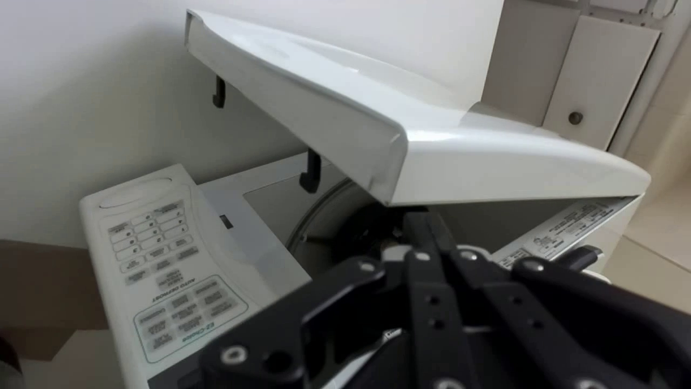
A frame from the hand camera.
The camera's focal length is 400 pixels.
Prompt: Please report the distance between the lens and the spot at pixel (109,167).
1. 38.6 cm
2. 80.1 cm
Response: 1

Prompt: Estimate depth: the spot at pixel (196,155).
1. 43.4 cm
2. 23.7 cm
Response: 1

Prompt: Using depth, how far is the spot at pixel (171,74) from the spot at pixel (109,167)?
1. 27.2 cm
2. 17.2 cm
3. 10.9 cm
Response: 3

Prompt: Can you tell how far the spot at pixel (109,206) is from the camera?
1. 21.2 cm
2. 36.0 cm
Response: 2

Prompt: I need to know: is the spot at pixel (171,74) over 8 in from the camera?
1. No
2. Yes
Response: 2

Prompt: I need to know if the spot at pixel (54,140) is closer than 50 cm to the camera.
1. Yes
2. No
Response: 1

